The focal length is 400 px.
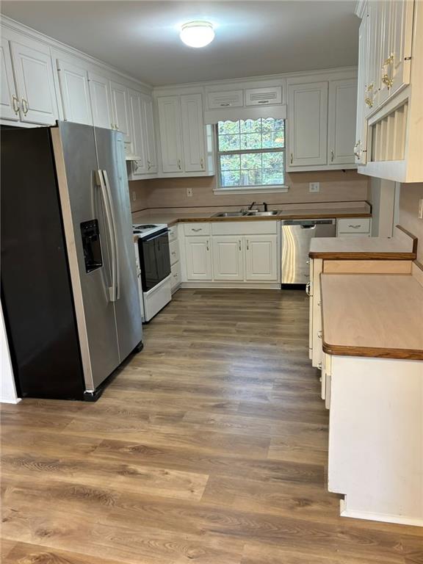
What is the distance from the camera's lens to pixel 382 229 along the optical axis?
3797mm

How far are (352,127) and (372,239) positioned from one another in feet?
7.13

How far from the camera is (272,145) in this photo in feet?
16.4

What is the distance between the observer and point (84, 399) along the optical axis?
2.70m

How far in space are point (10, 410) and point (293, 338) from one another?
222 centimetres

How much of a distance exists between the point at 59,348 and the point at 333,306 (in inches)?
70.4

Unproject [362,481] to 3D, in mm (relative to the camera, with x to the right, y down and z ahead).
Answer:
(606, 801, 1626)

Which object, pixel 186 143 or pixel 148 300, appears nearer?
pixel 148 300

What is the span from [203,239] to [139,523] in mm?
3508

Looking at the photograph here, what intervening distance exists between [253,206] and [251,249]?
2.29 feet

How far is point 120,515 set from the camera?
1775mm

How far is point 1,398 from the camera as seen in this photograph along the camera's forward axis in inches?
109

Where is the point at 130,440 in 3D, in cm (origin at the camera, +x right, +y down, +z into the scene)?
(-46, 89, 228)

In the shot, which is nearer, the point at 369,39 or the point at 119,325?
the point at 369,39

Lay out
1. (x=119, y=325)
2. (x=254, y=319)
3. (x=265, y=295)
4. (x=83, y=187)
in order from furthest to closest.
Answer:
(x=265, y=295), (x=254, y=319), (x=119, y=325), (x=83, y=187)

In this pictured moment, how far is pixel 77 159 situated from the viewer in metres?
2.47

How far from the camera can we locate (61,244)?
8.11 feet

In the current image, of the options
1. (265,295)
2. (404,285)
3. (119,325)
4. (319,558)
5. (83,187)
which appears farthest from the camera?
(265,295)

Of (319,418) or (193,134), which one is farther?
(193,134)

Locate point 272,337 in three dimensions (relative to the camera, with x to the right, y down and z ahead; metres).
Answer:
(0.53, 0.48, 3.52)

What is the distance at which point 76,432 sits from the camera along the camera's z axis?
237cm

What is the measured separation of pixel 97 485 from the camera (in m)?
1.96

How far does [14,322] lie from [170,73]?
2.98m
